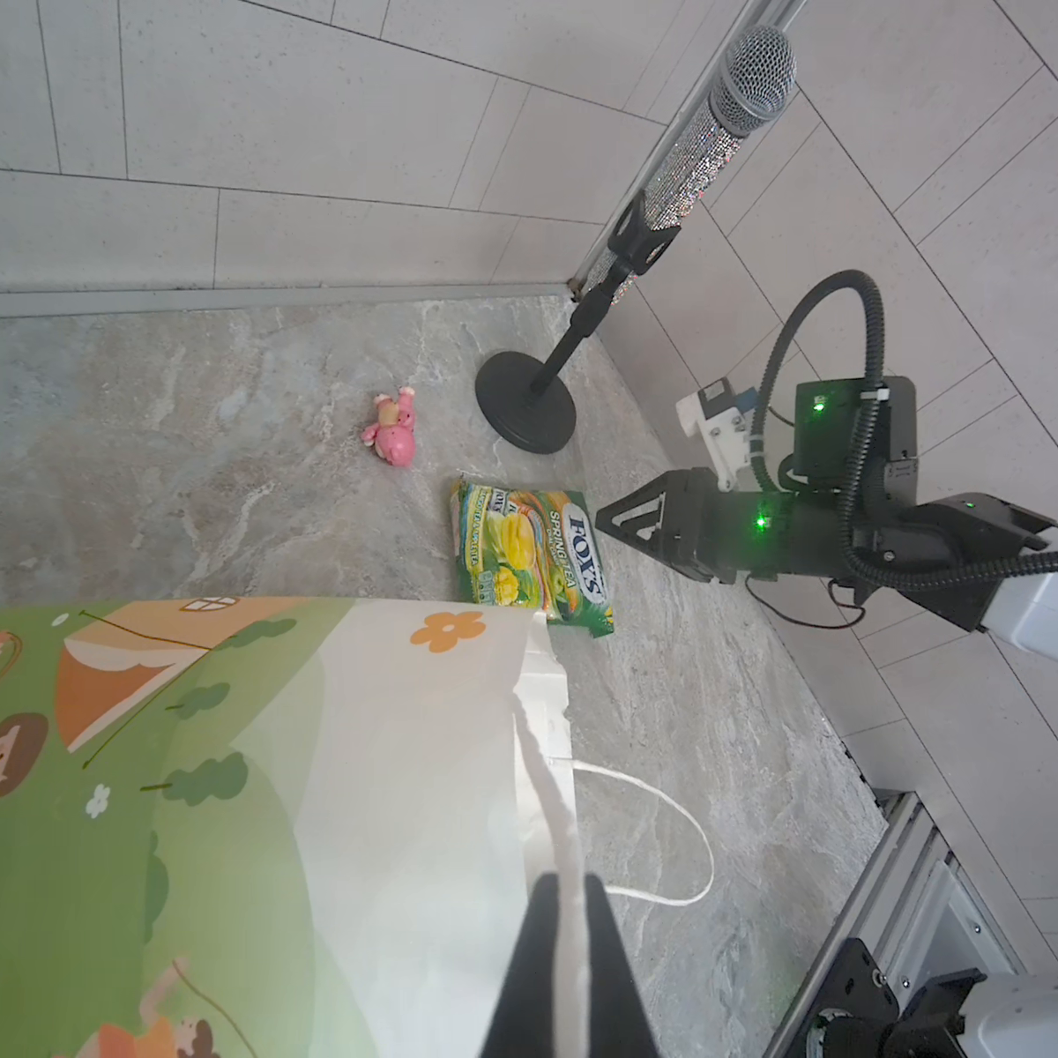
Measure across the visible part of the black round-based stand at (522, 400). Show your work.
Real span ≈ 11.4 cm
Edge pixels: (482, 367), (569, 439)
Span in pixels = sqrt((569 - 482)^2 + (439 - 367)^2) = 113 px
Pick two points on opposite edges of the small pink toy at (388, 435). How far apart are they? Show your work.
Real span ≈ 5.4 cm
Edge pixels: (388, 396), (388, 461)
Span in pixels = 461 - 396 = 65 px
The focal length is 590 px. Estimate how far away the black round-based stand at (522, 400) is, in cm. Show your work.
Distance = focal length * real span / span in pixels = 590 * 11.4 / 113 = 59.5 cm
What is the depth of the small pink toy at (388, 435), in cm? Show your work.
Distance = focal length * real span / span in pixels = 590 * 5.4 / 65 = 49.0 cm
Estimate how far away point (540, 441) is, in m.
0.61
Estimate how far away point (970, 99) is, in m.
0.51
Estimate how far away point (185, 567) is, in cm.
39.4
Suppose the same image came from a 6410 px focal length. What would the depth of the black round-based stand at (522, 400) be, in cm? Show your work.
Distance = focal length * real span / span in pixels = 6410 * 11.4 / 113 = 646.7 cm
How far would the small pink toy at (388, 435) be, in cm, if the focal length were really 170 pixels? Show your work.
Distance = focal length * real span / span in pixels = 170 * 5.4 / 65 = 14.1 cm
